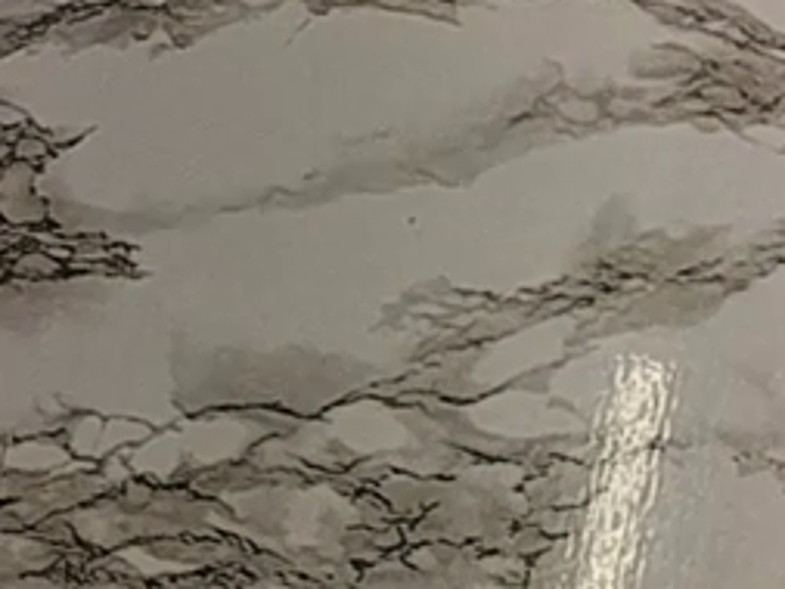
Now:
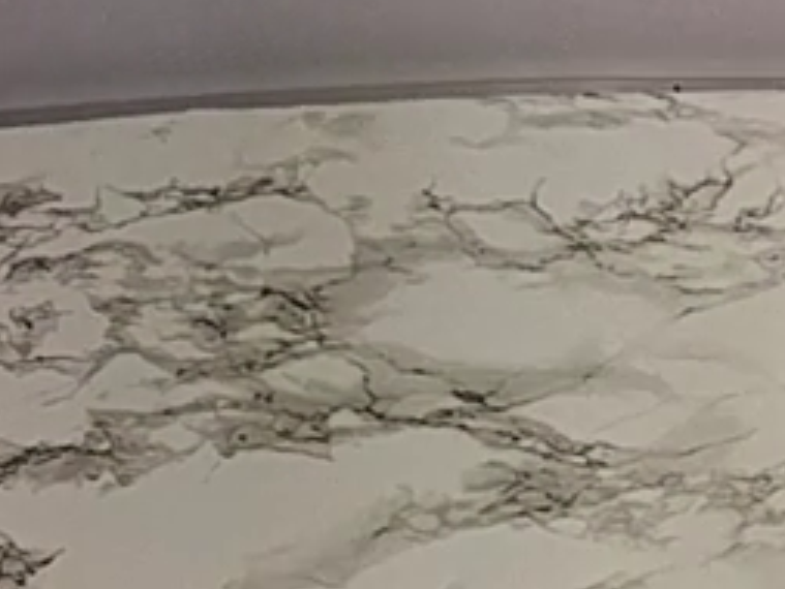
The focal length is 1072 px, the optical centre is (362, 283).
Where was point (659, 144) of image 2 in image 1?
out of view
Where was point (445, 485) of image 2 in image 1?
[607, 66]
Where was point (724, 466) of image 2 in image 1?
out of view
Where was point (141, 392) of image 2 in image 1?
out of view
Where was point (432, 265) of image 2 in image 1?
out of view
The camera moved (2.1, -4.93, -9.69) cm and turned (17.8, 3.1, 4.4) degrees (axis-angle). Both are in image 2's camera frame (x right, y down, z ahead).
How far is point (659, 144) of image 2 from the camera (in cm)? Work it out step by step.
Same point in image 1: out of view, so can't triangulate
Estimated depth ≈ 50.7 cm
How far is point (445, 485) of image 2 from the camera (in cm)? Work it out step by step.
Same point in image 1: (607, 66)
Lens distortion: too large to triangulate
Estimated depth ≈ 40.8 cm
